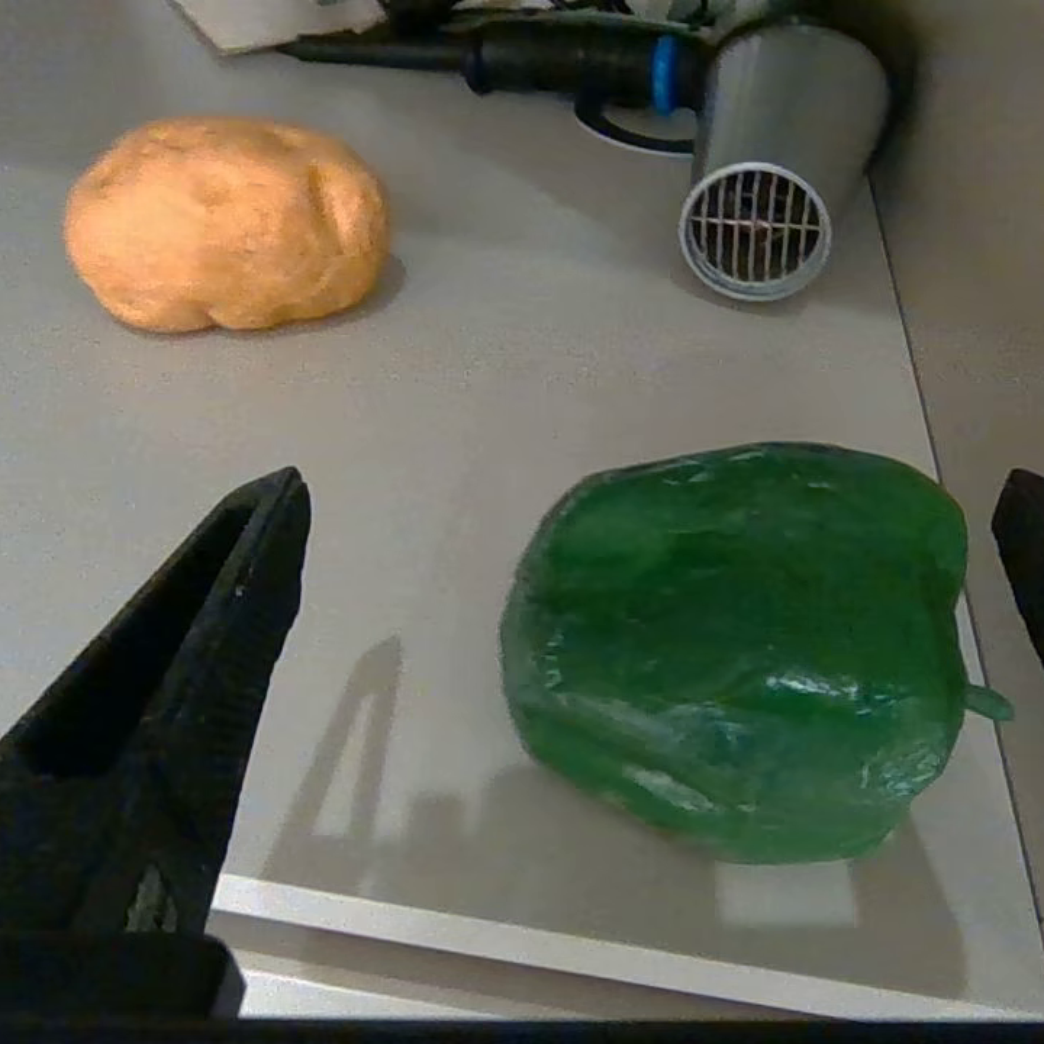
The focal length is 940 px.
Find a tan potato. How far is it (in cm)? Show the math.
Pixel: (224, 212)
Edge pixels: (64, 225), (387, 225)
Size in pixels = 387 − 64 = 323 px
True size ≈ 10.2 cm
Depth = focal length × true size ÷ size in pixels = 940 × 10.2 ÷ 323 = 29.7 cm
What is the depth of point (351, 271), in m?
0.330
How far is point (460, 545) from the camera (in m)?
0.280
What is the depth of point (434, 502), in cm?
28.9
